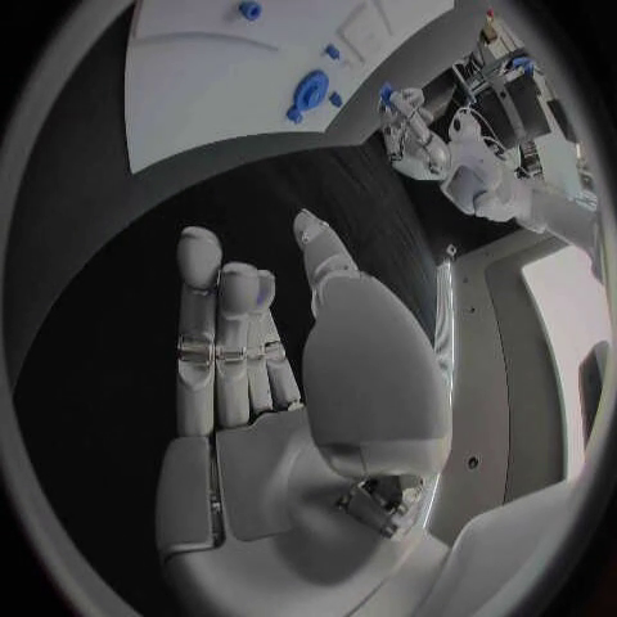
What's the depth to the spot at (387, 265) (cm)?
133.8

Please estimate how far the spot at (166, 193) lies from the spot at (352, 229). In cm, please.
112.7

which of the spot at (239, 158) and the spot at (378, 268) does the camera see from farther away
spot at (378, 268)

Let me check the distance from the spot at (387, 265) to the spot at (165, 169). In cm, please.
148.7

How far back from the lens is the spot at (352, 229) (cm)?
111.9

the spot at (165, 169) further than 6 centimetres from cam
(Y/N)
Y

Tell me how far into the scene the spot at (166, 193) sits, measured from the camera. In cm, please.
17.2

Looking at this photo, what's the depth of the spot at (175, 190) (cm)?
18.2

